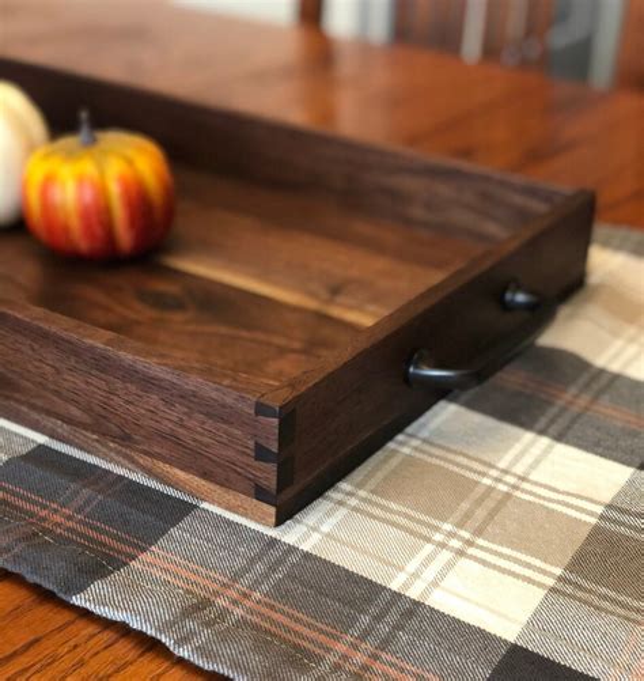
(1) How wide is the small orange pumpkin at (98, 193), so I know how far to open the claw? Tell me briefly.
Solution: Width-wise, the small orange pumpkin at (98, 193) comes in at 7.5 centimeters.
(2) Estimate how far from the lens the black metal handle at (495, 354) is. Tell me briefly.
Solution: The estimated depth of the black metal handle at (495, 354) from the camera is 78.9 centimeters.
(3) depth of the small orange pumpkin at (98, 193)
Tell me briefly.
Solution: In this image, the depth of the small orange pumpkin at (98, 193) is roughly 89.9 centimeters.
